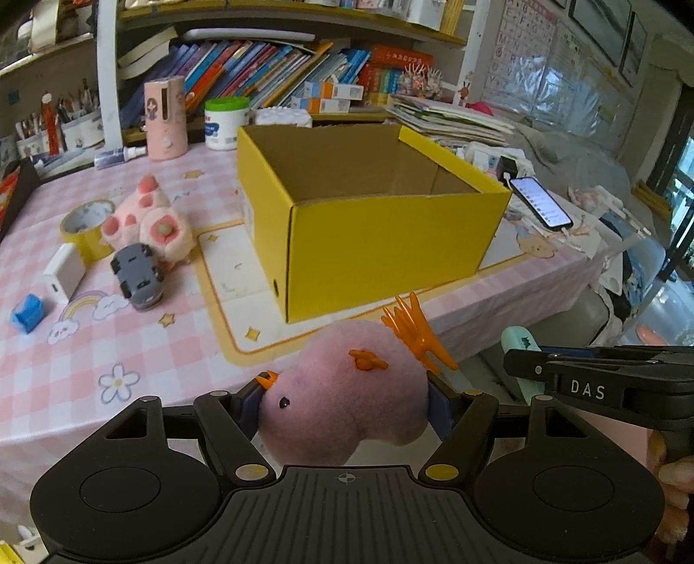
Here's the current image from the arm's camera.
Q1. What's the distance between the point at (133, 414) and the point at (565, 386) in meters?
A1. 0.18

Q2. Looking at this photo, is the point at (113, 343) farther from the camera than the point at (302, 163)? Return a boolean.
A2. false

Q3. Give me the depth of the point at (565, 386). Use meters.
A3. 0.13

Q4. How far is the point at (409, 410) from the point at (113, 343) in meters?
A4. 0.27

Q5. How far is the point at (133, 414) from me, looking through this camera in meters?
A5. 0.08

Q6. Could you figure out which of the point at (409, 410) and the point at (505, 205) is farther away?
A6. point at (505, 205)

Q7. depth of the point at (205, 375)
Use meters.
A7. 0.24

